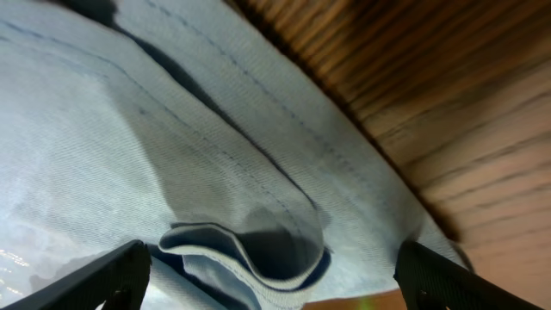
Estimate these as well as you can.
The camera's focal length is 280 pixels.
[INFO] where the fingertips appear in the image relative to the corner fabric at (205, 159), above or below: below
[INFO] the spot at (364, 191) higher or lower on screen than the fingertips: higher
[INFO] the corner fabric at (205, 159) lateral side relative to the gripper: left
